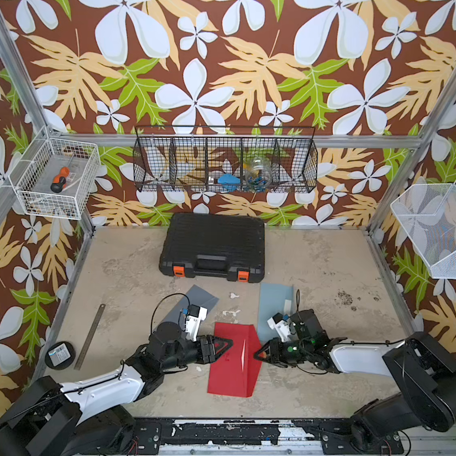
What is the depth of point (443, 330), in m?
0.89
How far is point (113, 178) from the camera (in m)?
1.08
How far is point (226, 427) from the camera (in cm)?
78.0
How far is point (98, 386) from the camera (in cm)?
52.5
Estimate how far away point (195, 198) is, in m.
1.17
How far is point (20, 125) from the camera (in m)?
0.84
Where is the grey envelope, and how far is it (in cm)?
(197, 296), 103.2 cm
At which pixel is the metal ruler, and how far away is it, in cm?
(91, 333), 94.1 cm
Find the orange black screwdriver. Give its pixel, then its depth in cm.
(59, 182), 81.2 cm
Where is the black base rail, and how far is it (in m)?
(191, 436), 0.765 m
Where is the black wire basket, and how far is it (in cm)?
(181, 159), 99.8 cm
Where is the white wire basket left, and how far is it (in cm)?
(55, 177), 81.9 cm
